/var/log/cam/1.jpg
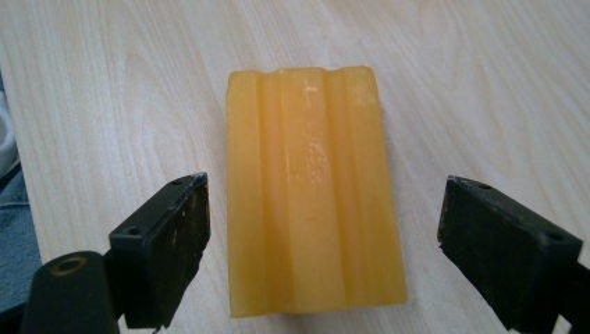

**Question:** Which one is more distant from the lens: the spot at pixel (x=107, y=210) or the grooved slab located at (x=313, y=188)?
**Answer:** The spot at pixel (x=107, y=210).

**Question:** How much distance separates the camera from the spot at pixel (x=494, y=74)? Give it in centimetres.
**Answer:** About 17.9 centimetres.

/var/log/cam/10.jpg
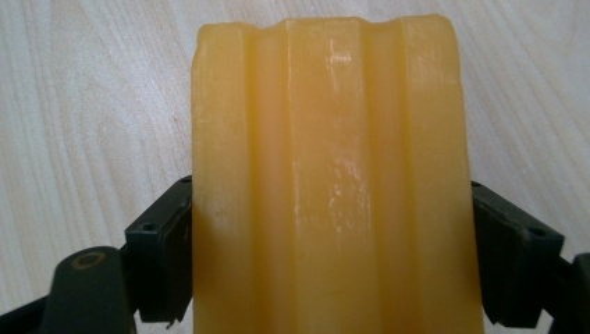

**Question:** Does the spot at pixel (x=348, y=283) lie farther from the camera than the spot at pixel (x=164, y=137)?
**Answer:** No.

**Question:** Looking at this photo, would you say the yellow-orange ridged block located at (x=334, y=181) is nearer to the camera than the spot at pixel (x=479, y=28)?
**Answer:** Yes.

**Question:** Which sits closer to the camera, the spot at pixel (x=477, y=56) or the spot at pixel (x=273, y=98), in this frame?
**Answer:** The spot at pixel (x=273, y=98).

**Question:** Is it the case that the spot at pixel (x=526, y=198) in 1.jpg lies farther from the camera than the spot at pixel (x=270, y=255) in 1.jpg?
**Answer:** Yes.

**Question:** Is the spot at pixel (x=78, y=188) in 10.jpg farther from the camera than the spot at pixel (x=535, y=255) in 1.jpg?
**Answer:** Yes.

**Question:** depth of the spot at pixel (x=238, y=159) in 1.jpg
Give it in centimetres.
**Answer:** About 13.2 centimetres.

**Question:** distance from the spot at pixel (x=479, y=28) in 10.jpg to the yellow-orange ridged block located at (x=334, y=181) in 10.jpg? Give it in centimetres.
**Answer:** About 8.6 centimetres.

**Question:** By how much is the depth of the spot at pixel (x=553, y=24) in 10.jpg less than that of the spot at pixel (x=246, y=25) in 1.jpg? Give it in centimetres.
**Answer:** 7.3 centimetres.

